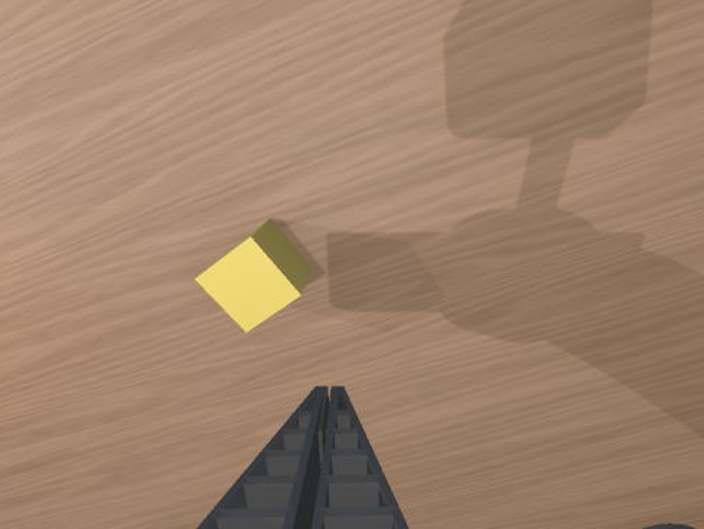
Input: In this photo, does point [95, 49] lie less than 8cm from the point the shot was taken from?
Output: no
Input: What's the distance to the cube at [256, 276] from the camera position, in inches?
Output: 7.8
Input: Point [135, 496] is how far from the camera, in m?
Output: 0.324
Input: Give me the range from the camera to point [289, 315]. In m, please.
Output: 0.253
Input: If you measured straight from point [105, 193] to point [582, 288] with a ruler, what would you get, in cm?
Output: 30.7
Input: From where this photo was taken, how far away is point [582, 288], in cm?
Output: 23.6
